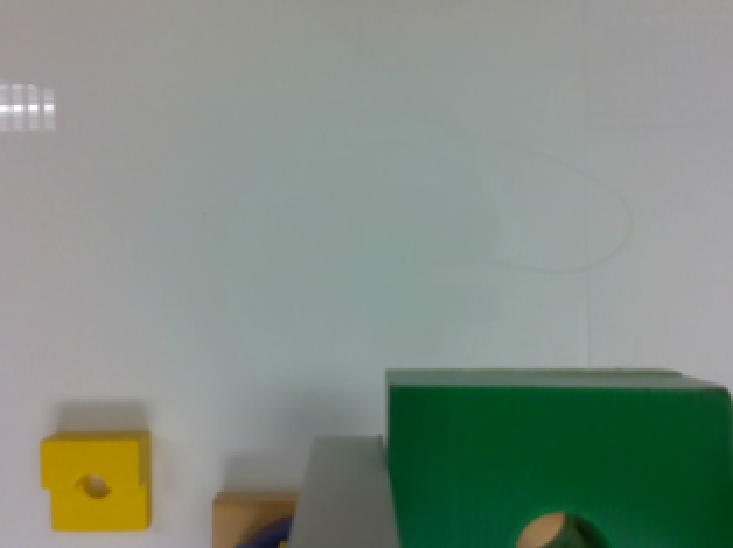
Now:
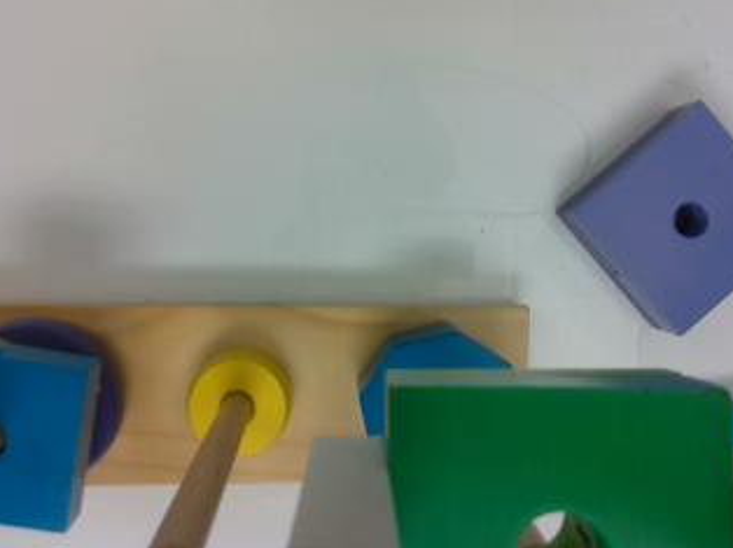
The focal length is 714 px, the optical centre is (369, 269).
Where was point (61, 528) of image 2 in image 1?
out of view
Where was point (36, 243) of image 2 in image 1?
[291, 436]
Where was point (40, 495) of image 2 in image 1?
out of view
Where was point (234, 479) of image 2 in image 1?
out of view
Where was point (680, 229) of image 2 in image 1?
out of view
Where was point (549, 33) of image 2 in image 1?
out of view
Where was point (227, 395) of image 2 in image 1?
out of view
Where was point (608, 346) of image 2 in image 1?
out of view
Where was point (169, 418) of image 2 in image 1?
out of view
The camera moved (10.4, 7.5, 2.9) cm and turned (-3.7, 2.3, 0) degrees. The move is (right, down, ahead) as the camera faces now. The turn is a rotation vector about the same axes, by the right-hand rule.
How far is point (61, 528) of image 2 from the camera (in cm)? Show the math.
Same point in image 1: out of view, so can't triangulate
Estimated depth ≈ 28.7 cm
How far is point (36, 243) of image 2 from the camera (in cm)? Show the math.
Same point in image 1: (291, 436)
Lens distortion: small
Corrected for the turn = (291, 436) rotated by (3.7, -2.3, 0) degrees = (263, 389)
Parallax in x = 263 - 36 = 227 px
Pixels from centre = 263 - 369 = -106 px
Depth = (focal length × move right - pixels from centre × move ahead) / parallax = (714 × 10.4 - (-106) × 2.9) / 227 = (7425.6 - (-307.4)) / 227 = 7733 / 227 = 34.1 cm
